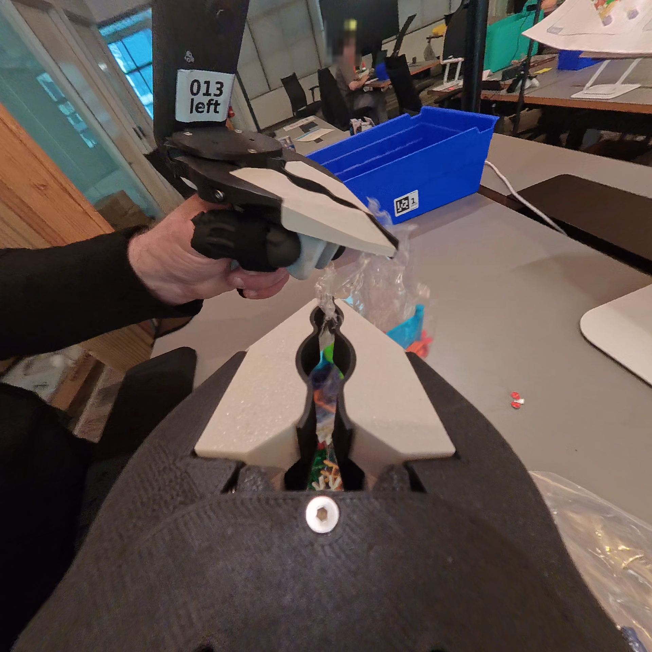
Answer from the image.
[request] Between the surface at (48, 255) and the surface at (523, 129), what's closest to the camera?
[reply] surface at (48, 255)
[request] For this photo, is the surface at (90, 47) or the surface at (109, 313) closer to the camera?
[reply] surface at (109, 313)
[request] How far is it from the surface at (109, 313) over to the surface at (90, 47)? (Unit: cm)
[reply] 605.2
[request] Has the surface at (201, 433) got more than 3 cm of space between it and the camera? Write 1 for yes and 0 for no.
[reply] 1
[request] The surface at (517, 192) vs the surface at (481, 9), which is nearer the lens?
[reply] surface at (517, 192)
